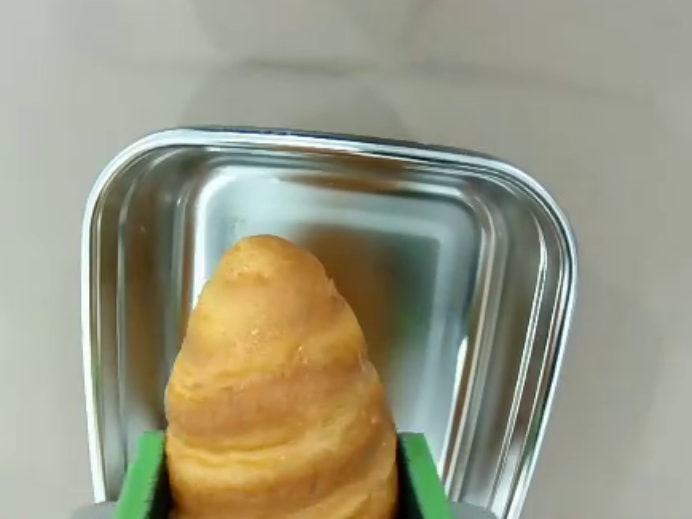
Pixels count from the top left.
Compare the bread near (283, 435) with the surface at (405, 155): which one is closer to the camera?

The bread near (283, 435) is nearer the lens.

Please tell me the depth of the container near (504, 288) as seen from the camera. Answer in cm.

That's 17.9 centimetres.

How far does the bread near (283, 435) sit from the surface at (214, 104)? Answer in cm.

Estimated: 12.0 centimetres.

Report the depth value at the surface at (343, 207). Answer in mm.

Somewhere near 184 millimetres.

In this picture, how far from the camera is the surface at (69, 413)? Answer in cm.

Looks like 22.2 centimetres.

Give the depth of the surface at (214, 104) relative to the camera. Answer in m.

Estimated at 0.184 metres.

